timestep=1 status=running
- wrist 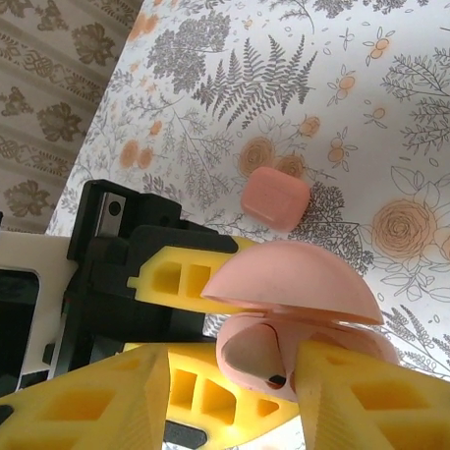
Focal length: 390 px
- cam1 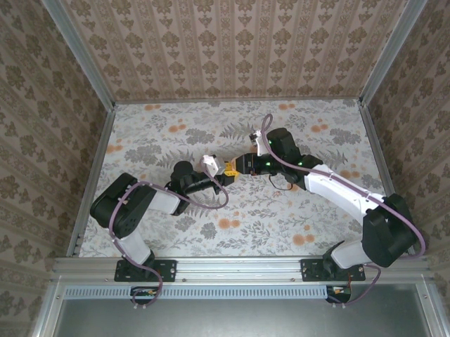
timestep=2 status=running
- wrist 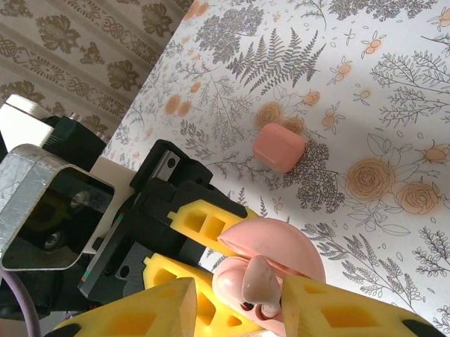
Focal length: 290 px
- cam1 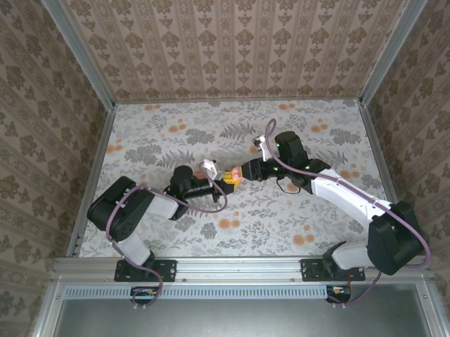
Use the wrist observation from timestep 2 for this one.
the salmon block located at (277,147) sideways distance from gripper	4.5 cm to the right.
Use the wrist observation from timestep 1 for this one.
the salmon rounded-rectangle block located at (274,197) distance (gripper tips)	21.8 cm.
